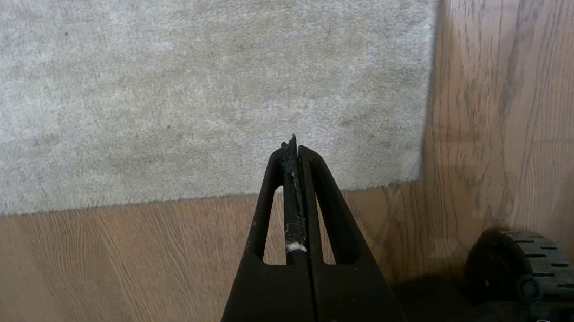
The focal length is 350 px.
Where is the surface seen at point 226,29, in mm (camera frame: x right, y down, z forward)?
(-73, -156, 422)

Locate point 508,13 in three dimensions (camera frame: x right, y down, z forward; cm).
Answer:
(26.0, -17.4, 43.6)

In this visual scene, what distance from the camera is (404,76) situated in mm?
445

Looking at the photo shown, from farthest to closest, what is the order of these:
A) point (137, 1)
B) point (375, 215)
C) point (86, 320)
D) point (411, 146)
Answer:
point (86, 320) > point (375, 215) > point (411, 146) > point (137, 1)

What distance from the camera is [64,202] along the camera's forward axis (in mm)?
501

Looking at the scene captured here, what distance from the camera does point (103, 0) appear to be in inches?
15.94

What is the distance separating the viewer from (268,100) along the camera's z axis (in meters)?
0.45

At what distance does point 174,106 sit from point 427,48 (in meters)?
0.32

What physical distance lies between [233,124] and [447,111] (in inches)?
11.10

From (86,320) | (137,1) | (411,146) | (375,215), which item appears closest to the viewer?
(137,1)

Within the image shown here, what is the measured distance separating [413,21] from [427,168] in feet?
0.66

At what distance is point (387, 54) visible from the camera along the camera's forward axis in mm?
435

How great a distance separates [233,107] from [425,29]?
248 millimetres

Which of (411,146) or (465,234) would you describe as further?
(465,234)

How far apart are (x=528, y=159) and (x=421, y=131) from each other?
16.5 centimetres

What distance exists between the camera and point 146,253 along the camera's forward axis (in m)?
0.55

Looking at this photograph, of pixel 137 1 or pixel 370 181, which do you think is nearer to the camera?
pixel 137 1

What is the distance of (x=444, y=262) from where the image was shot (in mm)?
570

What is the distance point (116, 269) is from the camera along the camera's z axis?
557mm

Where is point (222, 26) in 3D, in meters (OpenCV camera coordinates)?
(-0.077, -0.160, 0.420)

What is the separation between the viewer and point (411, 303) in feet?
1.75

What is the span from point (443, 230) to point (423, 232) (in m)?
0.03
